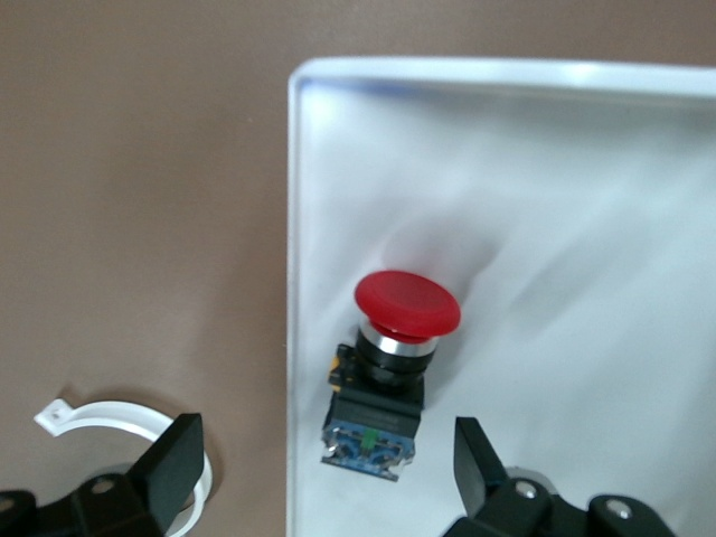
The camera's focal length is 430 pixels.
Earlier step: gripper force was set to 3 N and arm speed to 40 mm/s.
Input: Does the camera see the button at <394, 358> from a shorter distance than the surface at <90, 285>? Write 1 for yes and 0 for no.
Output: 1
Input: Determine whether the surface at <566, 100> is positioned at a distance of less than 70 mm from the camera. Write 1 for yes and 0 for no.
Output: 0
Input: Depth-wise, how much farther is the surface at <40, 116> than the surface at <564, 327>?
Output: 124 mm
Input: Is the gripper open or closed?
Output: It's open.
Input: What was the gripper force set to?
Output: 3 N
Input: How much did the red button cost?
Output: Can't tell from the photo.
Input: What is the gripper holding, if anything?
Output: It isn't holding anything.
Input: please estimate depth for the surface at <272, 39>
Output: 273 mm
